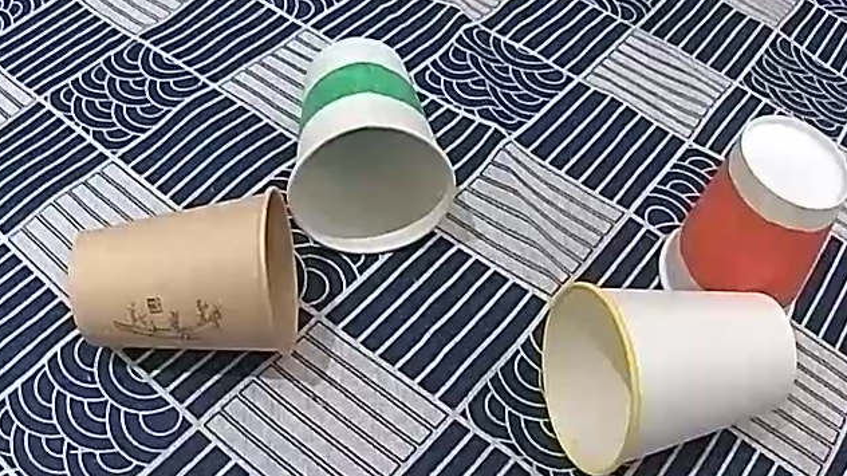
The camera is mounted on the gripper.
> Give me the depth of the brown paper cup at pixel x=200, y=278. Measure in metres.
0.308
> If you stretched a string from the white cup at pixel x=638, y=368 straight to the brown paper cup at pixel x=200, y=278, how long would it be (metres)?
0.163
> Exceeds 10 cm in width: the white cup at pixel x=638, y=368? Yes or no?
No
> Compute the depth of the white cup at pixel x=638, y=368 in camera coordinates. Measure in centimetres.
27.2
